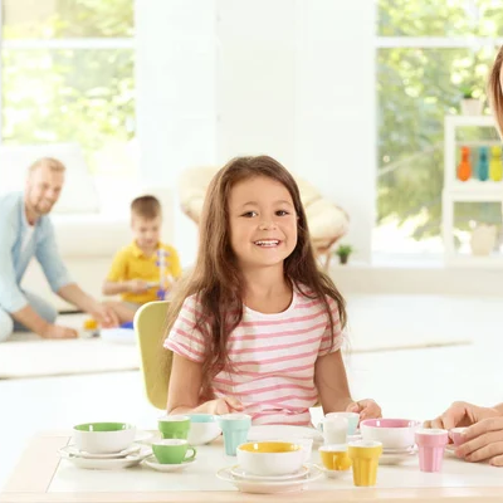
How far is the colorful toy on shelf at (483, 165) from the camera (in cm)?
843.0
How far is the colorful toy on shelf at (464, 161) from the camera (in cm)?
844.5
